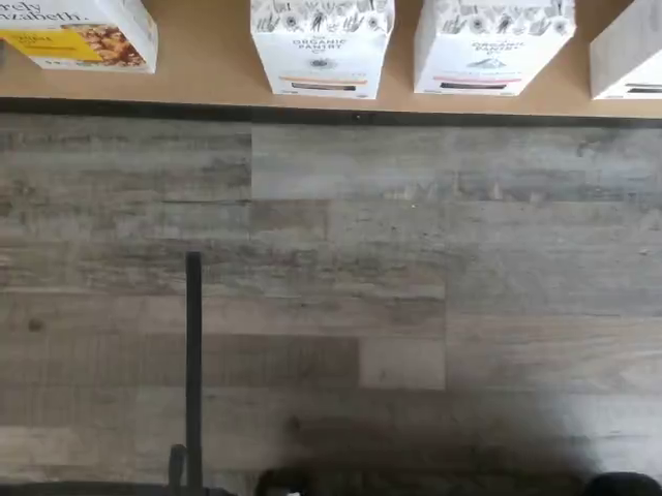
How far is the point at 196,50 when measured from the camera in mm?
728

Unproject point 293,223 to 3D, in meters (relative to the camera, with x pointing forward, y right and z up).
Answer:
(0.789, -0.059, 0.045)

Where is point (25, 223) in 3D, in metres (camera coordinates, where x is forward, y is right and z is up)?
(0.793, -0.397, 0.045)

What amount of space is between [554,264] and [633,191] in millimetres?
134

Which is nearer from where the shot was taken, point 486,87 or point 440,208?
point 486,87

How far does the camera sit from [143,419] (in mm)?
779

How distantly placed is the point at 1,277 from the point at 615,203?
0.78 m

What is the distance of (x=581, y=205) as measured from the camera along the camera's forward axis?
78.7cm

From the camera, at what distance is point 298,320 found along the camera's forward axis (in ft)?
2.57

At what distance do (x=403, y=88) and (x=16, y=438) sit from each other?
63.9 centimetres

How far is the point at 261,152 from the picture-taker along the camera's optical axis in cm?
79.6

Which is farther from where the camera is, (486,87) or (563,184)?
(563,184)

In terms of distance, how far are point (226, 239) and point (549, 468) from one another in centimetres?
49.0

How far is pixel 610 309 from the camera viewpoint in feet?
2.55

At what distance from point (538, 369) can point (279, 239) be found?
36.0 centimetres

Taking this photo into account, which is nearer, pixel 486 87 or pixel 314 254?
pixel 486 87

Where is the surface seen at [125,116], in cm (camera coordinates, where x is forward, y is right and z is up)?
(79.7, -27.2, 18.2)

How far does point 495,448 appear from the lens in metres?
0.77

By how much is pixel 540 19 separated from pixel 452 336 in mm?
386

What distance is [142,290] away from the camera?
787 mm

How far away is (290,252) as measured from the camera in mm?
787
